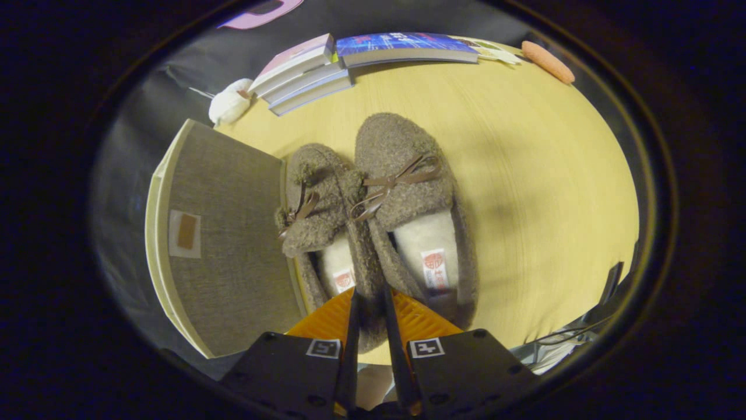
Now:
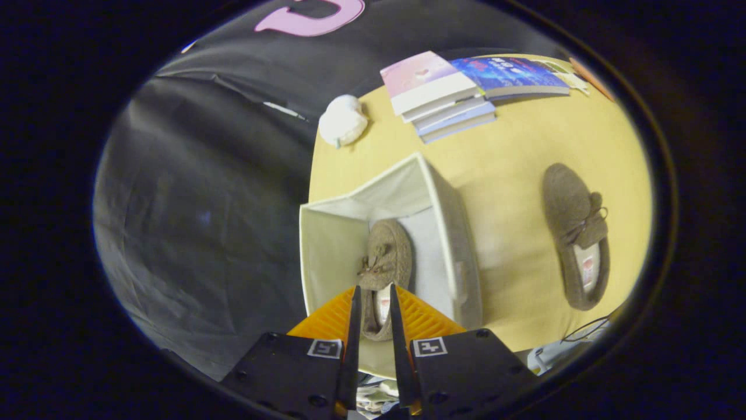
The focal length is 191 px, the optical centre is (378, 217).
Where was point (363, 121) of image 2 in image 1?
[245, 100]
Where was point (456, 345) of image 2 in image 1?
on the gripper
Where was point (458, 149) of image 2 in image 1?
[301, 119]
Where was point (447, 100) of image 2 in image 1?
[297, 71]
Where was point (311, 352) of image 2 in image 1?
on the gripper
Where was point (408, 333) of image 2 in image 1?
on the gripper
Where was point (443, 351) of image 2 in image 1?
on the gripper
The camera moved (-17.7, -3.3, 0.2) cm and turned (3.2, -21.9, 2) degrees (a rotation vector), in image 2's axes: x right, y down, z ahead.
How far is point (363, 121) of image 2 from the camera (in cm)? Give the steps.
Same point in image 1: (245, 100)
Lens distortion: too large to triangulate
Depth ≈ 42.1 cm
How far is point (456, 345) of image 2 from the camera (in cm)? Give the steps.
Same point in image 1: it moves with the camera, so can't triangulate
Depth ≈ 6.0 cm
